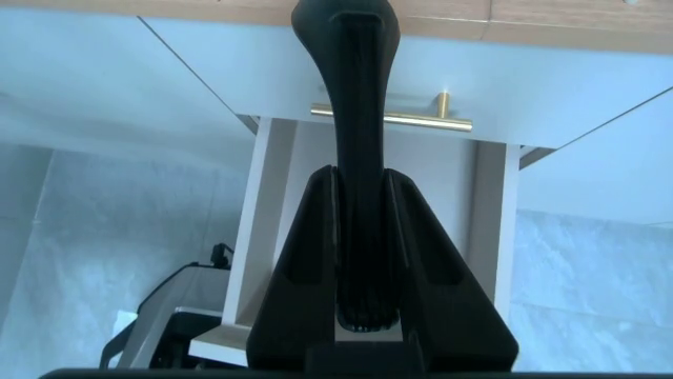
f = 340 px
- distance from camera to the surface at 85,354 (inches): 41
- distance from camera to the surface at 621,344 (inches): 34
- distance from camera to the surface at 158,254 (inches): 42
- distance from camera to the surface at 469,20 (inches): 8
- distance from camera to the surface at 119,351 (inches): 29
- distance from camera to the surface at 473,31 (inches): 8
